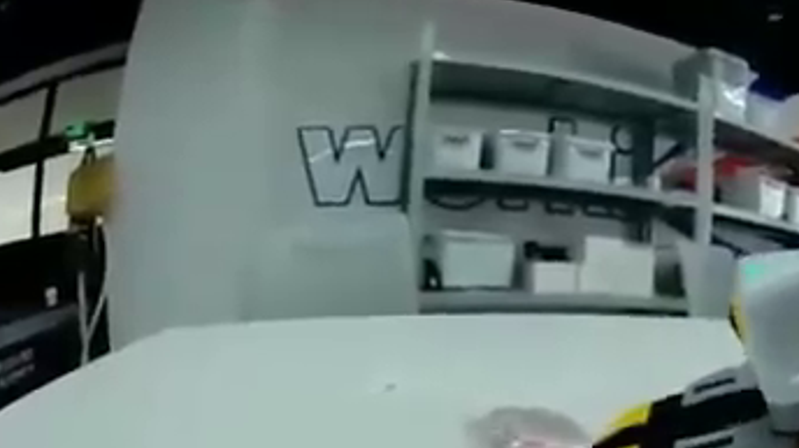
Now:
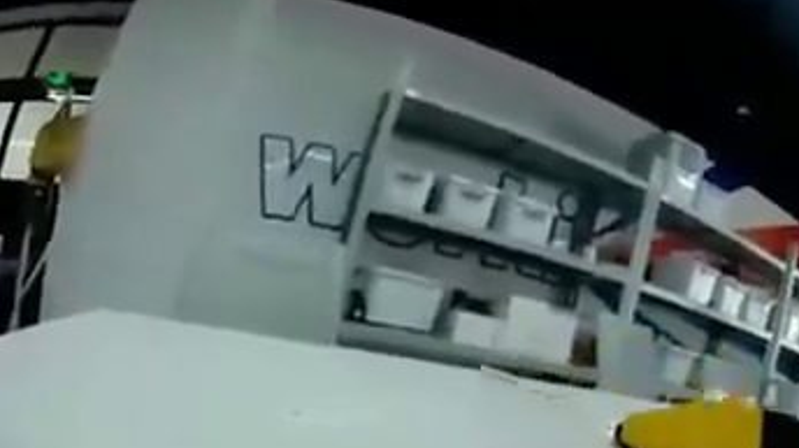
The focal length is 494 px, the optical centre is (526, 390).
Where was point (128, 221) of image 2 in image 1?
[181, 241]
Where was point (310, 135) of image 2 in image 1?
[346, 120]
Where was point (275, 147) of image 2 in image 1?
[314, 138]
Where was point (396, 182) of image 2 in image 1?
[444, 146]
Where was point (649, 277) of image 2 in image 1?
[718, 198]
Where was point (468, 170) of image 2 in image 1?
[515, 121]
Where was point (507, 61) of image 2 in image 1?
[528, 8]
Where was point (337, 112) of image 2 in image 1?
[368, 91]
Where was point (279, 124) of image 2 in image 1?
[313, 115]
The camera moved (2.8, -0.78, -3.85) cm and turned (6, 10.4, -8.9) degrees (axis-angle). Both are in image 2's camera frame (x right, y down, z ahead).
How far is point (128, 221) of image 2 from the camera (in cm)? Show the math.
Match in image 1: (181, 241)
Lens distortion: too large to triangulate
Depth ≈ 185.9 cm
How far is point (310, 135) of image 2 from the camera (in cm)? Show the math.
Match in image 1: (346, 120)
Lens distortion: too large to triangulate
Depth ≈ 231.6 cm
